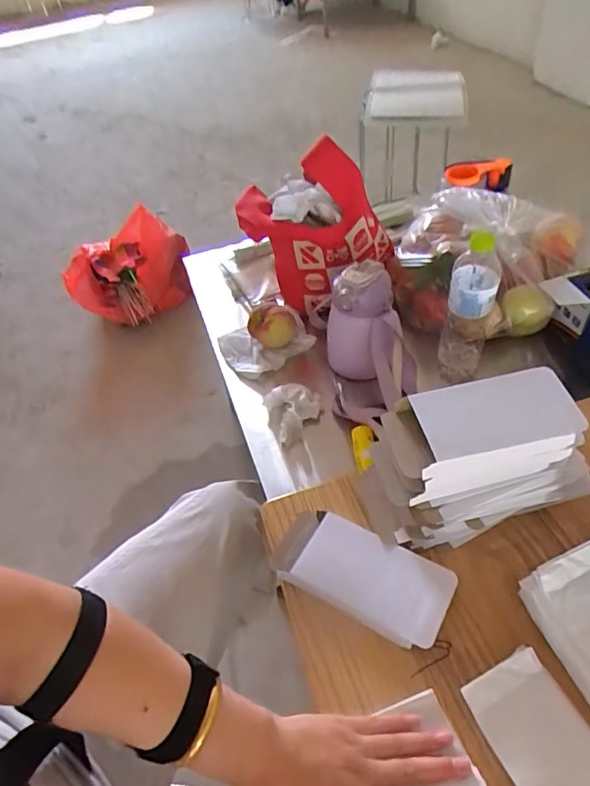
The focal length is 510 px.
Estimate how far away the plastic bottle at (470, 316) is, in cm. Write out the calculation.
Opposite edges: (484, 230), (454, 383)
True size ≈ 23.4 cm
Size in the image = √((484 − 454)² + (383 − 230)²) = 156 px
Distance = focal length × true size / size in the image = 510 × 23.4 / 156 = 76.5 cm
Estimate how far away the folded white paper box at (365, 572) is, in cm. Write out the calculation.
Opposite edges: (283, 539), (444, 619)
True size ≈ 19.2 cm
Size in the image = √((444 − 283)² + (619 − 539)²) = 180 px
Distance = focal length × true size / size in the image = 510 × 19.2 / 180 = 54.4 cm
